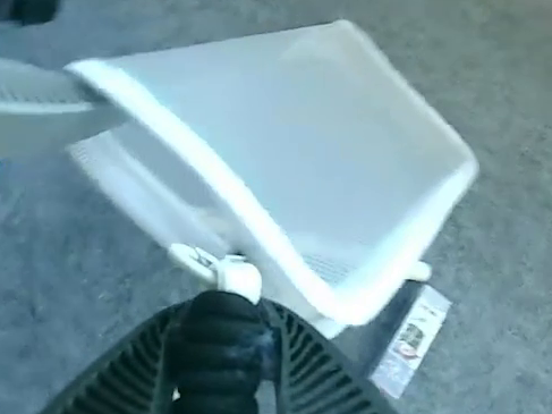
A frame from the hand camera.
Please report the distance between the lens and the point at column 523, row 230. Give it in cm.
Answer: 31.5 cm
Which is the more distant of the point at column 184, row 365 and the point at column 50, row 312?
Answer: The point at column 50, row 312
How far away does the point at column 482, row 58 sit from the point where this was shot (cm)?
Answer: 37.1 cm
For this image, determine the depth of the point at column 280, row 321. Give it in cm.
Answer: 11.5 cm
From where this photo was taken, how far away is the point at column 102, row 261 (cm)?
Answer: 24.9 cm
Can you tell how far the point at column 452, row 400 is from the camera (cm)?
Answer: 26.0 cm
